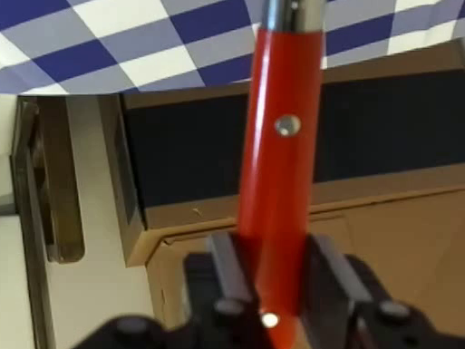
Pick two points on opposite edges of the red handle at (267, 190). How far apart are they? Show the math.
Real size ~ 1.6 cm
Opposite edges: (240, 188), (309, 194)
Apparent size = sqrt((309 - 240)**2 + (194 - 188)**2) = 69 px
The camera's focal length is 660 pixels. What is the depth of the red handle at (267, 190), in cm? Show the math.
Depth = focal length * real size / apparent size = 660 * 1.6 / 69 = 15.3 cm
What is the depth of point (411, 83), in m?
1.001
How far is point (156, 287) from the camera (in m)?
1.162
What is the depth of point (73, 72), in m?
0.419
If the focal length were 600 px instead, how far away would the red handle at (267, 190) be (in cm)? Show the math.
Depth = focal length * real size / apparent size = 600 * 1.6 / 69 = 13.9 cm
